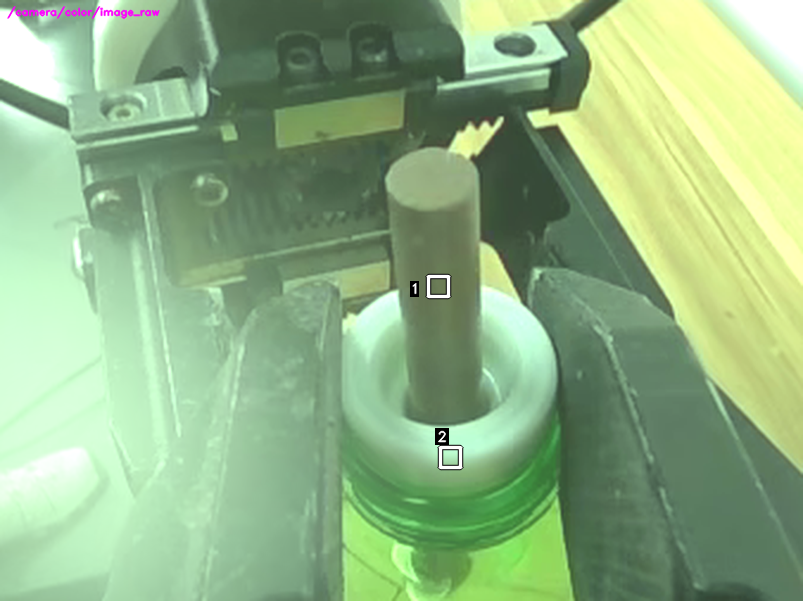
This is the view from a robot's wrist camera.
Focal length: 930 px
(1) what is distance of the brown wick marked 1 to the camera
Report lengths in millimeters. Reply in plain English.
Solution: As far as I can tell, the brown wick marked 1 is 77 mm from the camera.
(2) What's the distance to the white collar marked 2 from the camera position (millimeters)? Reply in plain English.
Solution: In camera coordinates, the white collar marked 2 has a depth of 81 mm.
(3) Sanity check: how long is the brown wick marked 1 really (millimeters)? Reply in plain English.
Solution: Lengthwise, the brown wick marked 1 comes in at around 25 mm.
